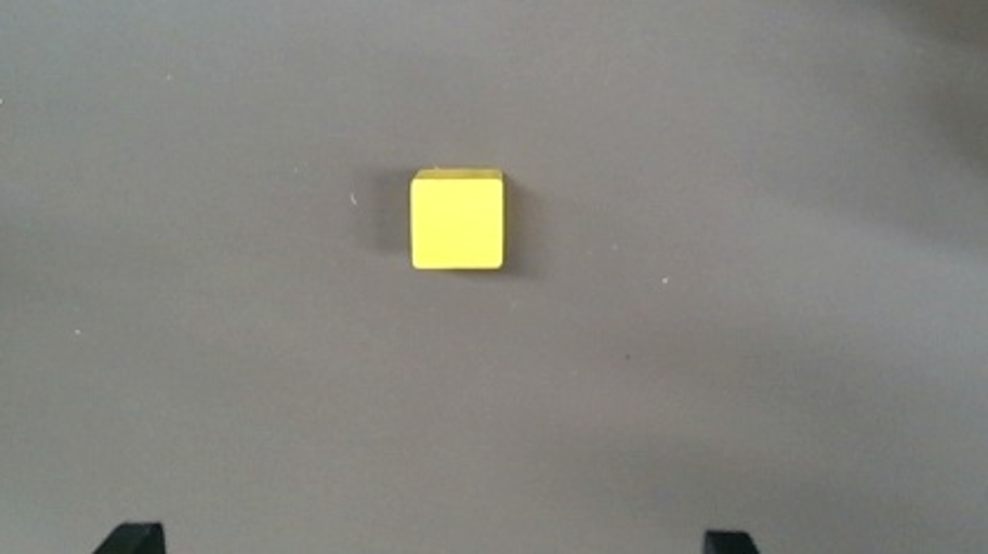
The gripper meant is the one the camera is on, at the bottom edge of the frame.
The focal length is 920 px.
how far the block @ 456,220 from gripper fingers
~13.3 in
